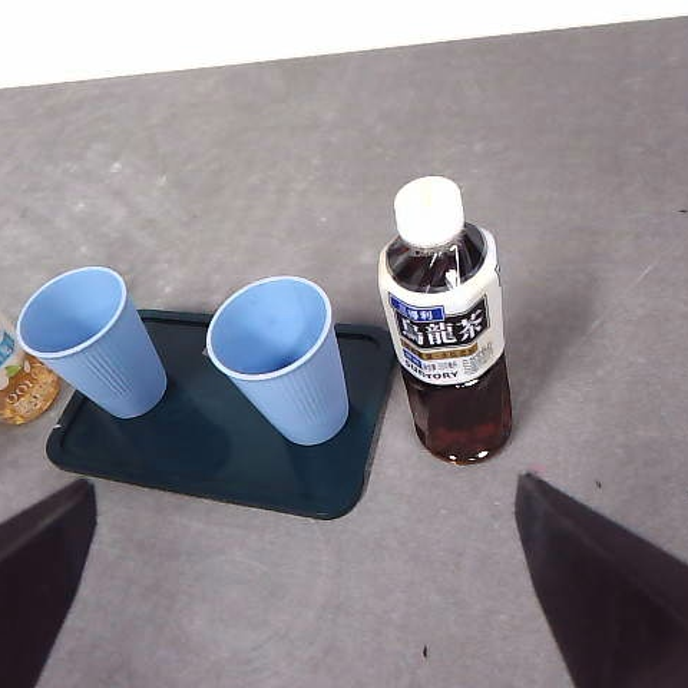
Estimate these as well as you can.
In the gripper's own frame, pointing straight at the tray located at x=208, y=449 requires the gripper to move down.
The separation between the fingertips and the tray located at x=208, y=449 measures 14.9 inches.
